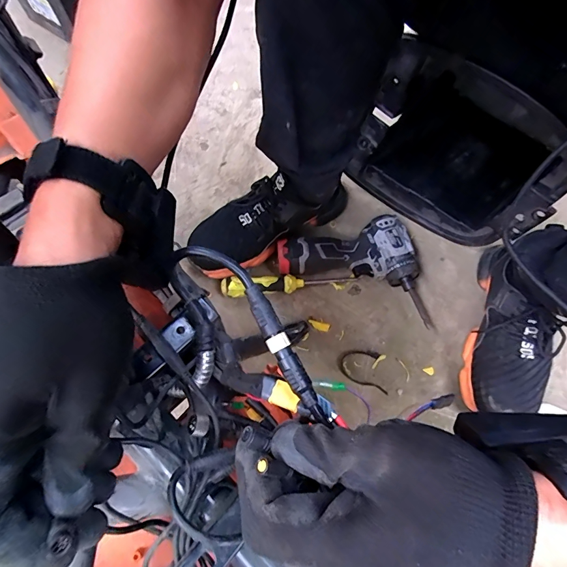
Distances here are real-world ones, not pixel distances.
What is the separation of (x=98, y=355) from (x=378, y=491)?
13.8 cm

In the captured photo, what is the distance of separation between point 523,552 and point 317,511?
0.081 m

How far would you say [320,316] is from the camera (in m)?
0.548

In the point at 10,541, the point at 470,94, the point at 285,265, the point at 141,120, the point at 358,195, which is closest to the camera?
the point at 10,541

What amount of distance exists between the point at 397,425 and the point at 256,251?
38.5cm

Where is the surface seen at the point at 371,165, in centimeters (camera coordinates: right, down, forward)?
(14.4, -19.3, 59.5)

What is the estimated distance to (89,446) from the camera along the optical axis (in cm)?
16.3

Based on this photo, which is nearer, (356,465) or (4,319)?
(4,319)

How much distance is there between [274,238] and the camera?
533mm

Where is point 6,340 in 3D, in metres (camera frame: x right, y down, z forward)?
(-0.112, 0.023, 0.148)

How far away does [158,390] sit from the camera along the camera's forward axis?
0.259 metres

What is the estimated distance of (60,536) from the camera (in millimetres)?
153

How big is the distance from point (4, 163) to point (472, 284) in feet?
2.030

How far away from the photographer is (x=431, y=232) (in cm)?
61.1

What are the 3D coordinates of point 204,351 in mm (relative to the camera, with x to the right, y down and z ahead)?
(-57, 49, 265)

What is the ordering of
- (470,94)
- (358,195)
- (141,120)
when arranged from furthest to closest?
(358,195) → (470,94) → (141,120)

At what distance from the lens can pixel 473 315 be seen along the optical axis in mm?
558

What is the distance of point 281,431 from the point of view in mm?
200

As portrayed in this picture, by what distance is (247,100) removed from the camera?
0.701 m

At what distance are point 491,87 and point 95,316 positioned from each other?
0.470 meters

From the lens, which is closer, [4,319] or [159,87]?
[4,319]

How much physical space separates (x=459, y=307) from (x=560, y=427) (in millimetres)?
373

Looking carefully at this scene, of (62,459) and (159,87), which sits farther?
(159,87)
